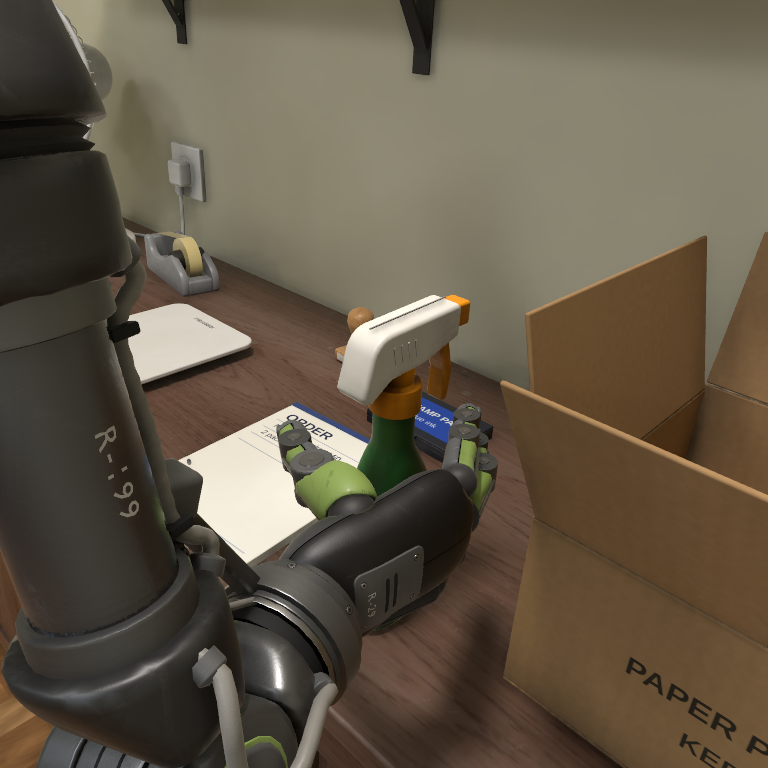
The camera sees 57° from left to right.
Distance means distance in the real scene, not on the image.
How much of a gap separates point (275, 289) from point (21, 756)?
3.075 feet

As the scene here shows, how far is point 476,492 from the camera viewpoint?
1.219ft

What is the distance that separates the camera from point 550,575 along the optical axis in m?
0.399

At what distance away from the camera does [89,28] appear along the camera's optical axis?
4.063 feet

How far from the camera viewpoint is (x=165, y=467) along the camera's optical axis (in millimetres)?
223

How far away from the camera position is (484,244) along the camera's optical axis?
0.786 metres

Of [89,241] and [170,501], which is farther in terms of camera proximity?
[170,501]

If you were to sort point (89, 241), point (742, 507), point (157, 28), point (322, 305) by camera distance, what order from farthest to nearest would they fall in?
point (157, 28)
point (322, 305)
point (742, 507)
point (89, 241)

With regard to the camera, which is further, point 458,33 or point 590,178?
point 458,33

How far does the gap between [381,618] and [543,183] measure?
1.719 ft

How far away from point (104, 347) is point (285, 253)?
2.889ft

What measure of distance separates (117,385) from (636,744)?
1.172 ft

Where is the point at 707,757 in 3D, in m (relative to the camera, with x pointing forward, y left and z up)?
(0.362, -0.167, -0.193)

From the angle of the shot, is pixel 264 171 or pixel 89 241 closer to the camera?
pixel 89 241

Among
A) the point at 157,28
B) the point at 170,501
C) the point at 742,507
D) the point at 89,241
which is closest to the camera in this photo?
the point at 89,241

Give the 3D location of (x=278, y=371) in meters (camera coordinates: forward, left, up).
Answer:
(0.824, 0.124, 0.015)

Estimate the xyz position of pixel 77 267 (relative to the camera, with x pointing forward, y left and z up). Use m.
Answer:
(0.166, 0.072, 0.028)

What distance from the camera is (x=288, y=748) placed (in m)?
0.243

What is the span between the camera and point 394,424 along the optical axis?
1.412 ft

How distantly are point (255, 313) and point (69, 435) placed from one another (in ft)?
2.653

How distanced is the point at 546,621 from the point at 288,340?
57.0cm

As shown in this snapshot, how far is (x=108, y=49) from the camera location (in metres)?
1.216

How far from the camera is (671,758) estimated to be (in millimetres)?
379
